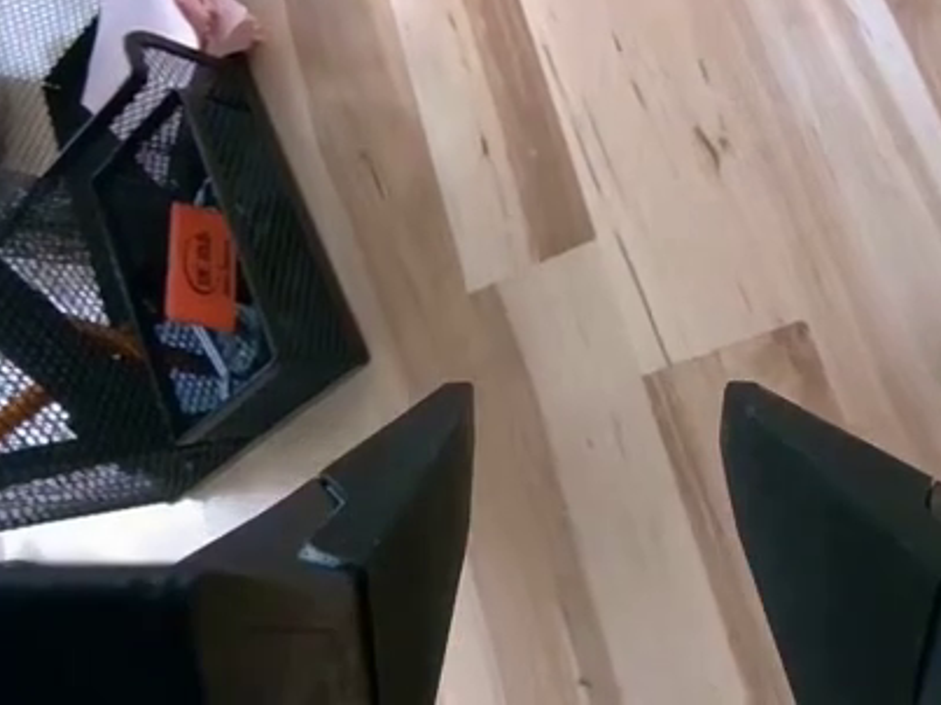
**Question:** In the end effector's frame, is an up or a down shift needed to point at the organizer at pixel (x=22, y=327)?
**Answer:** Move down.

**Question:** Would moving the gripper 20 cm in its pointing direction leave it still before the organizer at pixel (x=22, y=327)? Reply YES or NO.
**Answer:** NO

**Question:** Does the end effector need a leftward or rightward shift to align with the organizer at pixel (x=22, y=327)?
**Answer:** Should be left.

